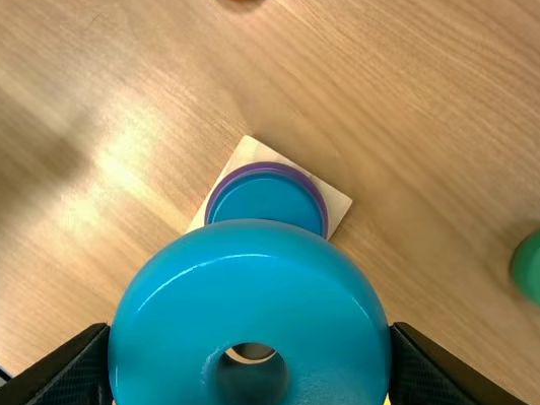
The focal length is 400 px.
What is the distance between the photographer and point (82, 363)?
75 millimetres

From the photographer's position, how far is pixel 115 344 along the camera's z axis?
8.4 cm

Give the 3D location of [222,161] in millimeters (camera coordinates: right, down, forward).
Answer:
(-33, -29, 278)

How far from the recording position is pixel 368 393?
87mm

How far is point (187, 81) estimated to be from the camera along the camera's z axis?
0.890 feet

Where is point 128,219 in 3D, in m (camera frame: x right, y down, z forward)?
(-0.103, 0.013, 0.282)

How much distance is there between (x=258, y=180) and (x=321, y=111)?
86 millimetres

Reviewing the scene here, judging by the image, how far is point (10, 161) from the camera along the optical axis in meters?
0.276

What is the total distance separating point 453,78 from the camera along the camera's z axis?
0.896ft

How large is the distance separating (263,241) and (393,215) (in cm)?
21.8

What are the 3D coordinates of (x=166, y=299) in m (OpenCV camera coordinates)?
(-0.022, 0.020, 0.081)

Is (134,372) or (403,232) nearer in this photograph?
(134,372)

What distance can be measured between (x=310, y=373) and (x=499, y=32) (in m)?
0.279

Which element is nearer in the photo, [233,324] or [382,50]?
[233,324]

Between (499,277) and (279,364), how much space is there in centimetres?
25.3

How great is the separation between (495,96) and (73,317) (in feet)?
1.124

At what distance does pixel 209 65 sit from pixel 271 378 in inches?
8.91

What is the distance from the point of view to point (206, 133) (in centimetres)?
27.6

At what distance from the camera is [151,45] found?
0.879 feet

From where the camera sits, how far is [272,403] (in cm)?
8.9
